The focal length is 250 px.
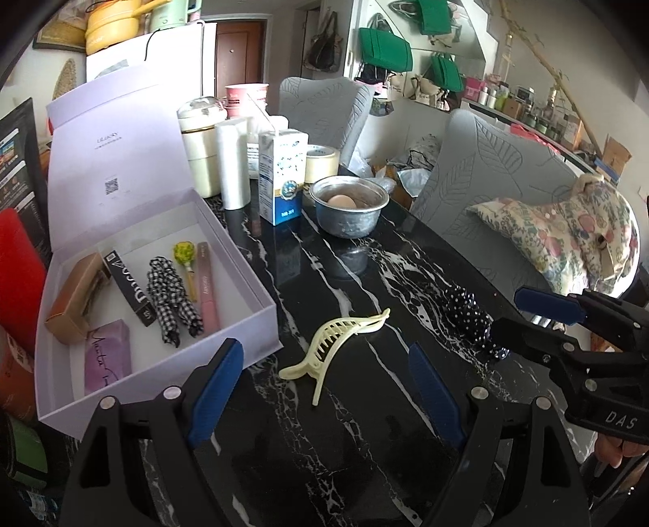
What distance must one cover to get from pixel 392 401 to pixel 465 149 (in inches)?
20.09

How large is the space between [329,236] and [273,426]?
0.232 meters

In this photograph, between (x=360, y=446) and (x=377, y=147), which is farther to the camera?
(x=377, y=147)

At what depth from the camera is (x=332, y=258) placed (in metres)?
0.289

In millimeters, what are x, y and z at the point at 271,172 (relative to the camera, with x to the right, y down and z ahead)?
(-63, -122, 277)

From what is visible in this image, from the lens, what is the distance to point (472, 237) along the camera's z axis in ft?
1.444

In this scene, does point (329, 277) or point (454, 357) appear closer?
point (454, 357)

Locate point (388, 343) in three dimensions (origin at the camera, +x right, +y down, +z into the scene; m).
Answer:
(0.059, 0.063, 0.215)

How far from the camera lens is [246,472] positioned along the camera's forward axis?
12.6 centimetres

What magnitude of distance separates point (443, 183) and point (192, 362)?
55.3 centimetres

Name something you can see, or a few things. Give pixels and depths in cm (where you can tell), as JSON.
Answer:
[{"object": "purple packet", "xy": [108, 359]}, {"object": "checked scrunchie", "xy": [172, 300], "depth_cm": 19.5}, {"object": "dark dotted scrunchie", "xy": [473, 318], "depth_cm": 21.7}, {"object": "milk carton", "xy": [282, 176], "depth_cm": 28.2}, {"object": "cream jar", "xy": [203, 146], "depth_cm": 29.5}, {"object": "tape roll", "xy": [323, 162], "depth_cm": 40.7}]

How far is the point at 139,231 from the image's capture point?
9.96 inches

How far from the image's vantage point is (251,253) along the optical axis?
0.282 metres

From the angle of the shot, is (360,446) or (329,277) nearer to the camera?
(360,446)

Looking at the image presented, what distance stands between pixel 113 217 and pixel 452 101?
278.0 centimetres

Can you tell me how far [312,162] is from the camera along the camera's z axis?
402 mm

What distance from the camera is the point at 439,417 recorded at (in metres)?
0.073

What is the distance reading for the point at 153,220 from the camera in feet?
0.852
